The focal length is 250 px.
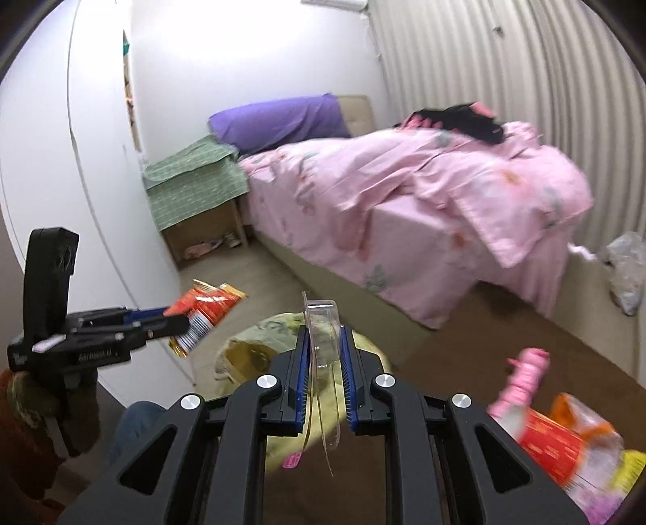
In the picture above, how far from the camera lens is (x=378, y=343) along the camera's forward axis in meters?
0.81

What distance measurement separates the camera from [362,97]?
2089 millimetres

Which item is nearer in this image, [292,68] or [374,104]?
[292,68]

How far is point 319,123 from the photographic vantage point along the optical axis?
6.172 ft

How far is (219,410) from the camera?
2.60 inches

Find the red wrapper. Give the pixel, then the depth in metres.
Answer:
(206,307), 0.207 metres

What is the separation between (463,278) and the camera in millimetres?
415

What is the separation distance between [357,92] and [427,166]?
7.425 feet

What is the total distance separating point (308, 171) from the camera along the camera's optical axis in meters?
0.63

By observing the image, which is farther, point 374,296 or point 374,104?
point 374,104

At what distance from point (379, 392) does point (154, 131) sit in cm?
218.1

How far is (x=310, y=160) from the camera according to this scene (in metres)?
0.64

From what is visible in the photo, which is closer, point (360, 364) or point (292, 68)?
point (360, 364)

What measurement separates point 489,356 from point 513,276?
16.3cm

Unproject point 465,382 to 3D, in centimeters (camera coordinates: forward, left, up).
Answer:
(23.2, -16.3, -12.7)

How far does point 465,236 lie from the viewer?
0.39 metres

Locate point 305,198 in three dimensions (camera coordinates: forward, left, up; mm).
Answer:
(652, 47, 197)

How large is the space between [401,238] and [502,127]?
0.66 m
